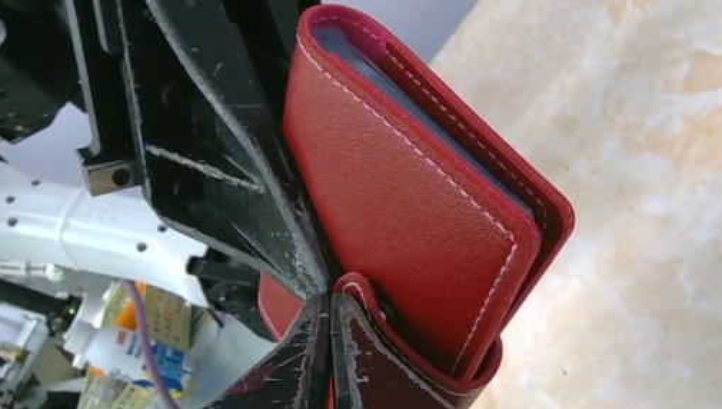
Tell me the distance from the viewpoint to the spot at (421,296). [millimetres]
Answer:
125
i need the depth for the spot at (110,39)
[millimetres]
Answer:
173
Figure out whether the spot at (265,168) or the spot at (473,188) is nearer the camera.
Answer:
spot at (473,188)
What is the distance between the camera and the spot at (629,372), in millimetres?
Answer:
299
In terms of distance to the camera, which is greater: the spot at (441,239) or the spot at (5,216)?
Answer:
spot at (5,216)
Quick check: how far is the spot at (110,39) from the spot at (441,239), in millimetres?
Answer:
116
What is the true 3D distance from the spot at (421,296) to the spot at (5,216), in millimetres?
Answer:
412
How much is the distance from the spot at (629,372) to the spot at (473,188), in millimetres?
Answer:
238
